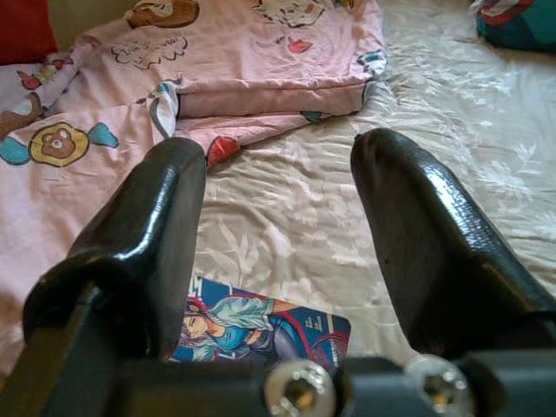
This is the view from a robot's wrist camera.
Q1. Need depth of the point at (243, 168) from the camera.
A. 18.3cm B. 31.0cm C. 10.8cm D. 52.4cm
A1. D. 52.4cm

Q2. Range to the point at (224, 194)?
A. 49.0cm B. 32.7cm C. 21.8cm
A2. A. 49.0cm

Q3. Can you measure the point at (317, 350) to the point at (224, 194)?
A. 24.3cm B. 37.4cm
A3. A. 24.3cm

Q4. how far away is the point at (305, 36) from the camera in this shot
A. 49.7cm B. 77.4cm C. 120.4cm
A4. B. 77.4cm

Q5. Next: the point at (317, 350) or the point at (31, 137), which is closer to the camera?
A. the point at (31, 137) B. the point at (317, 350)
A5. B. the point at (317, 350)

